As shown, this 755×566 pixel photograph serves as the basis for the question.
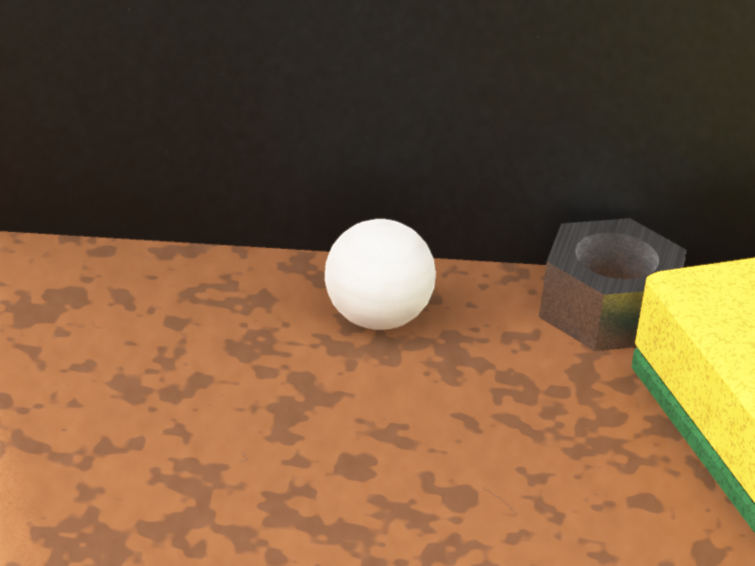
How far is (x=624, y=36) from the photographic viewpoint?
2.132 feet

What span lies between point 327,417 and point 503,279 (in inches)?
3.05

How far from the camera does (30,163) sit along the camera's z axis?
2.187 feet

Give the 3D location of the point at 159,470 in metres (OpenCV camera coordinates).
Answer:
(-0.049, 0.042, 0.603)

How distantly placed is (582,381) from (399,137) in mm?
77

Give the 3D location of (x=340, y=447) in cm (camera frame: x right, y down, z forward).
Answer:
(-0.9, 3.8, 61.5)

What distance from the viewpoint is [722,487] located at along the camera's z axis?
0.61m

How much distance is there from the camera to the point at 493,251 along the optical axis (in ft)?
2.25

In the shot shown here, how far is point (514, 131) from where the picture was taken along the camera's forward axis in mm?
664

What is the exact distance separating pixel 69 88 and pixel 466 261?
0.11m

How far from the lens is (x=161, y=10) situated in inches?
25.33

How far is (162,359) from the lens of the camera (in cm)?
63.8

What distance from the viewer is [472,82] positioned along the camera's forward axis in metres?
0.66

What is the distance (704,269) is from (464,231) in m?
0.07
